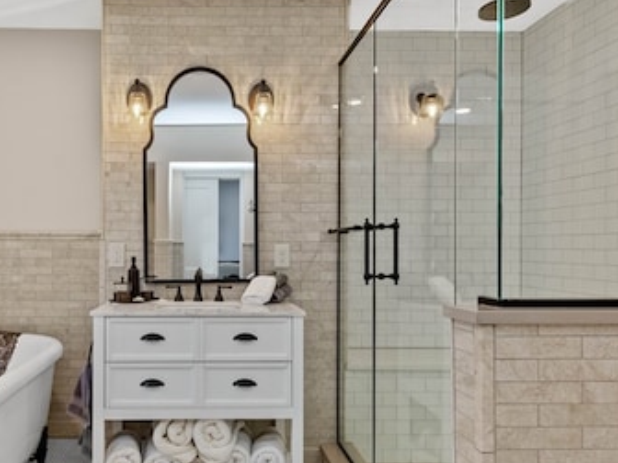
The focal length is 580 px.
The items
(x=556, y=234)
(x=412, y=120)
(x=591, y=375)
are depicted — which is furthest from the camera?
(x=412, y=120)

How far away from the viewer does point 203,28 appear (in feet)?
10.1

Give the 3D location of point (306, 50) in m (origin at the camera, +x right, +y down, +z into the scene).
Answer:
(-0.03, -0.96, 3.17)

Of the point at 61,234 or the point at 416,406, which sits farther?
the point at 61,234

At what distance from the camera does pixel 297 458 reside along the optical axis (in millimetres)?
2409

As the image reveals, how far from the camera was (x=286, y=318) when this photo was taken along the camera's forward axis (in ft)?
8.04

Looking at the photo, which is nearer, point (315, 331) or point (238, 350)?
point (238, 350)

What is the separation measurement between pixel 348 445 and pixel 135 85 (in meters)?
2.15

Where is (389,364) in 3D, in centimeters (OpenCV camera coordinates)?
(31, 54, 238)

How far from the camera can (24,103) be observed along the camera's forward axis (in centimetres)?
325

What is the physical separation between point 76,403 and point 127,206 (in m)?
1.05

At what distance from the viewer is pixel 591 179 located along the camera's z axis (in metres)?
1.99

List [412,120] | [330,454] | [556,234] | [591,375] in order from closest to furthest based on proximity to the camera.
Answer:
[591,375]
[556,234]
[412,120]
[330,454]

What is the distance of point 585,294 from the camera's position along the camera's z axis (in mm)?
1492

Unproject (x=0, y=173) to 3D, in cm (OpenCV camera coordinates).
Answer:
(-183, -35, 320)

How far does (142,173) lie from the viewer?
3.00m

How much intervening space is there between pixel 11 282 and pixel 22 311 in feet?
0.61

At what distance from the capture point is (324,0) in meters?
3.19

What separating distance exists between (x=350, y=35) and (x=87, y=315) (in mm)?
2125

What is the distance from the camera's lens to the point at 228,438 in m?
2.40

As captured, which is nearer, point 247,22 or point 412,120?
point 412,120

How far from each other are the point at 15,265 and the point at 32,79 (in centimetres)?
111

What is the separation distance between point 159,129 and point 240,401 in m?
1.51
